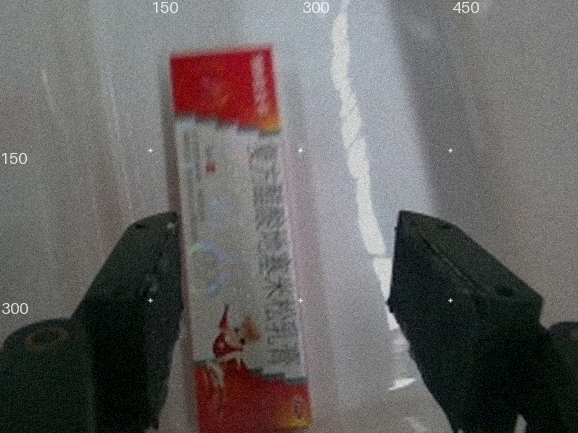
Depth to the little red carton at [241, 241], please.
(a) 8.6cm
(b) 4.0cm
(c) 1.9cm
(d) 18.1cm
d

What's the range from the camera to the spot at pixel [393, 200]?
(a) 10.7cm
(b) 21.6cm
b

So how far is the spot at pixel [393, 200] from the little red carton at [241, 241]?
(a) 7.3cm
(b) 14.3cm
a

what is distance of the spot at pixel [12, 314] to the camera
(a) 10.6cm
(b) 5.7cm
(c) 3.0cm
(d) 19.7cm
d

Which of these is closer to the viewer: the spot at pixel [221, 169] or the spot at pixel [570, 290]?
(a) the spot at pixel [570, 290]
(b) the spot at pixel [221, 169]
b

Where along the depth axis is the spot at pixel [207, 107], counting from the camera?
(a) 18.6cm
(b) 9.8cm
a

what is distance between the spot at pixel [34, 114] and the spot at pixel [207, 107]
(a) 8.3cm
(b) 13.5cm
a

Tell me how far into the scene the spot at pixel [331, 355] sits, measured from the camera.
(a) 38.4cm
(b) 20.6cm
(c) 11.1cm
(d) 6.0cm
b

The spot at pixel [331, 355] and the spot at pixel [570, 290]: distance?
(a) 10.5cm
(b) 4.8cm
a

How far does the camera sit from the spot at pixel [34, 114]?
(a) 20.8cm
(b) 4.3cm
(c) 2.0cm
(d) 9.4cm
a

